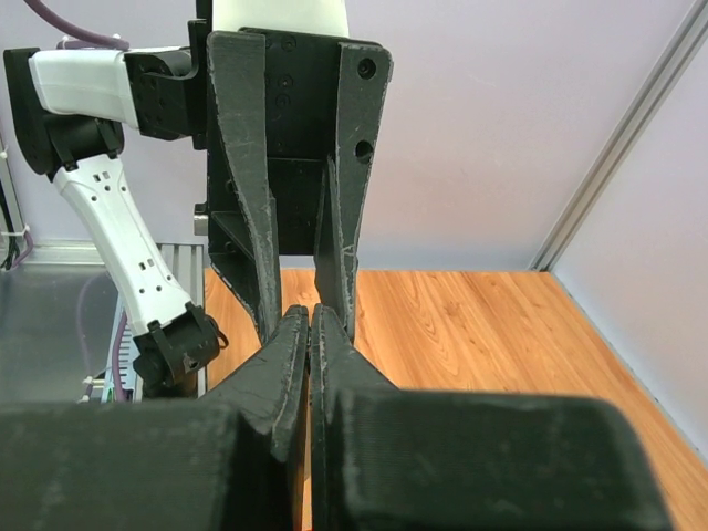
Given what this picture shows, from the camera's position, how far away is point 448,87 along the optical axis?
2.477ft

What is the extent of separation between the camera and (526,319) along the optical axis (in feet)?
2.94

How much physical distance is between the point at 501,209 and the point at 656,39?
1.157 feet

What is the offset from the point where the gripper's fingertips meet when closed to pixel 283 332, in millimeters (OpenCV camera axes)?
(2, 0, -30)

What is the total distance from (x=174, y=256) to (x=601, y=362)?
2.495 feet

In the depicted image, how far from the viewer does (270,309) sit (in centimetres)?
16.2

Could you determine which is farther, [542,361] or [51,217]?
[542,361]

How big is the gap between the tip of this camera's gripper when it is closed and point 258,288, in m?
0.03

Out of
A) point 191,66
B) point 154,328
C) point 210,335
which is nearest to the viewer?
point 191,66

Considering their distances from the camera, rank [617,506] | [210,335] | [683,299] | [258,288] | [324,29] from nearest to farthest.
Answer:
[617,506] → [258,288] → [324,29] → [210,335] → [683,299]

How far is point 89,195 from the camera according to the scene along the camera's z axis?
0.47 m

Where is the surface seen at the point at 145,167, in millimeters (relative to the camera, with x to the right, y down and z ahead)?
(-328, -154, 717)

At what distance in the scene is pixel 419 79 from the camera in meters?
0.73

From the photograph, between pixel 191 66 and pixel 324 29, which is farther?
pixel 191 66

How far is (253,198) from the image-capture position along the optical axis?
0.17 m

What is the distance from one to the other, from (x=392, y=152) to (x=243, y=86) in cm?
65.1

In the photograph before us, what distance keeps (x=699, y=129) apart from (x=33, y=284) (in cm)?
105.3

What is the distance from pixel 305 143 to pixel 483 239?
835 millimetres

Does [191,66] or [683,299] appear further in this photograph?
[683,299]

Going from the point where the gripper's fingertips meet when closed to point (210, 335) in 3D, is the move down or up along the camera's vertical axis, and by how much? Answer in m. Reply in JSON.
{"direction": "down", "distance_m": 0.063}

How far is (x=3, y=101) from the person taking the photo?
0.59 meters

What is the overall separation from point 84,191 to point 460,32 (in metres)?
0.56

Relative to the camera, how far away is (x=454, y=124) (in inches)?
31.47

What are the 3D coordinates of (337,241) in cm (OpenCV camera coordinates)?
(-0.6, -0.9, 17.9)

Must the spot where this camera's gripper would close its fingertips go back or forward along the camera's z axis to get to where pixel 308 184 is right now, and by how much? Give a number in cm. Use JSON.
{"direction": "forward", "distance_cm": 6.6}

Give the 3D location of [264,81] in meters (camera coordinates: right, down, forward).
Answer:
(-0.034, -0.070, 0.177)

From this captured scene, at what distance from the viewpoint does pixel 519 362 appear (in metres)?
0.81
